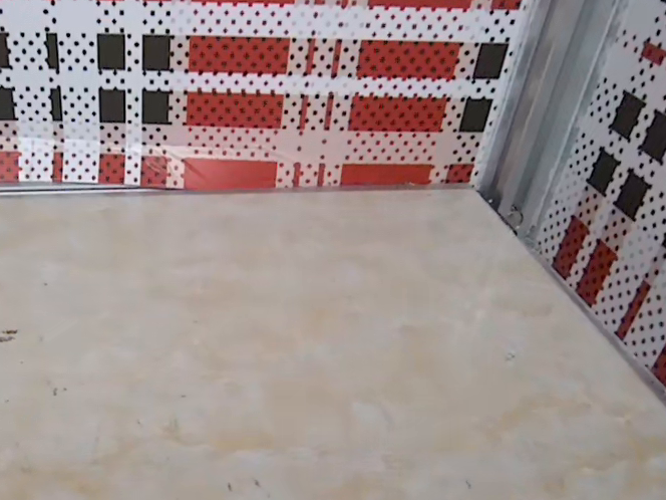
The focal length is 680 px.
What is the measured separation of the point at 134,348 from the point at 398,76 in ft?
0.865

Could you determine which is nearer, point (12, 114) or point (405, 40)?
point (12, 114)

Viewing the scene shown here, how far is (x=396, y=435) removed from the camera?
0.953 feet

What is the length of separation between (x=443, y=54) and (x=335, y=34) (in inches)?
2.82

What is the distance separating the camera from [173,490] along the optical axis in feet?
0.799

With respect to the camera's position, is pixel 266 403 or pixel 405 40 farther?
pixel 405 40

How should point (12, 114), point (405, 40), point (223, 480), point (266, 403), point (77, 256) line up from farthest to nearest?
point (405, 40)
point (12, 114)
point (77, 256)
point (266, 403)
point (223, 480)

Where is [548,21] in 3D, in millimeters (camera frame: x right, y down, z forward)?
(121, -125, 487)

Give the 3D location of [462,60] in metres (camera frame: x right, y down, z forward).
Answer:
(0.075, -0.109, 0.495)

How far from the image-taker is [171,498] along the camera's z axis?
24.0 cm

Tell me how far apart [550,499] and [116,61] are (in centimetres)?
33.8

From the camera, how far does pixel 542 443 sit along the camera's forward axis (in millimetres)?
301

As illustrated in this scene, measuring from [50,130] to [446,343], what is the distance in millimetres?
286

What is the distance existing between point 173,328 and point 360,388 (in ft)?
0.311

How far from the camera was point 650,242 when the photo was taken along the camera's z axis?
0.437 m

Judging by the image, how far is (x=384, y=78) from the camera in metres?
0.486

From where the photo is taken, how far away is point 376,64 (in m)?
0.482

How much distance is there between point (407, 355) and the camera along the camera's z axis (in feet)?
1.109

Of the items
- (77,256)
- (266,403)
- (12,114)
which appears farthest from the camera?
(12,114)

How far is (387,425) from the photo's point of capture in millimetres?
294

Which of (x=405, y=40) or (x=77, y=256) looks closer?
(x=77, y=256)

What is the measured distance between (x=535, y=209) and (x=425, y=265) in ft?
0.453

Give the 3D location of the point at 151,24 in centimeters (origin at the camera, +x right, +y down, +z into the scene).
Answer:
(-11.5, -13.0, 43.2)
